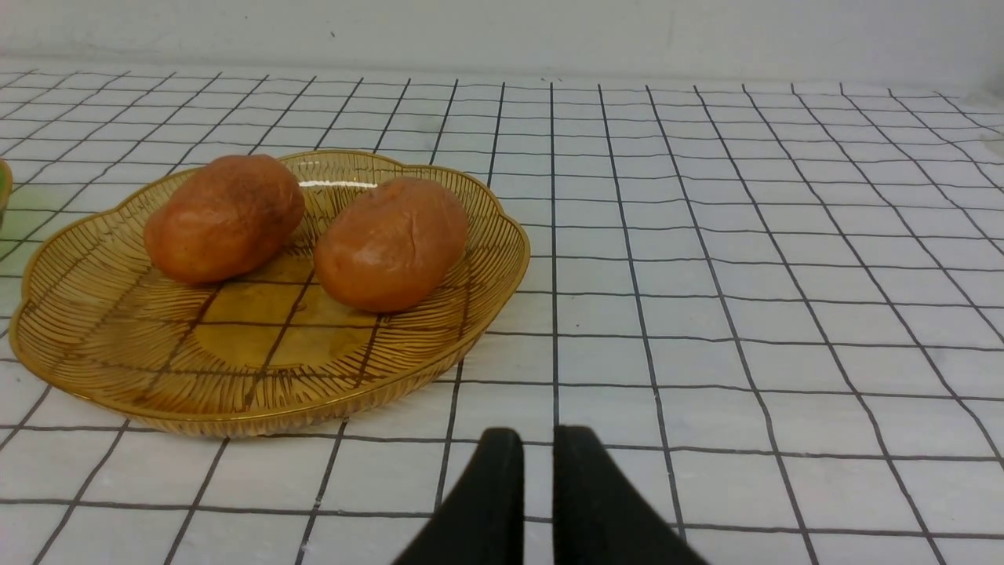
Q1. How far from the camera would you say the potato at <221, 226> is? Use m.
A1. It's 0.378 m away.

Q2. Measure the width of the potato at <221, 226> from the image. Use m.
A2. Around 0.060 m, I'd say.

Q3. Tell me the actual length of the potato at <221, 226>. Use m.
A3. It comes to about 0.089 m.

